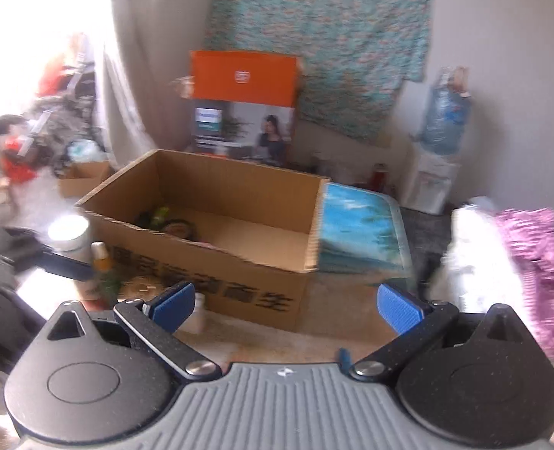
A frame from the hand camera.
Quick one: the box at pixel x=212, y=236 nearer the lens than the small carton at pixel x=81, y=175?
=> yes
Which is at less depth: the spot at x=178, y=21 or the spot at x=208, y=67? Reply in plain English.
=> The spot at x=208, y=67 sits closer.
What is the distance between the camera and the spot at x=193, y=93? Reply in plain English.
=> Looks like 109.1 cm.
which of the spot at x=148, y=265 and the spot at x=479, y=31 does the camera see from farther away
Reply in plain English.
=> The more distant is the spot at x=479, y=31.
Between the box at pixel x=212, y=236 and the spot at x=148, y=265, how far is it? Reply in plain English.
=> I get 15.8 cm.
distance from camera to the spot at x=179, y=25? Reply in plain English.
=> 126.5 cm from the camera.
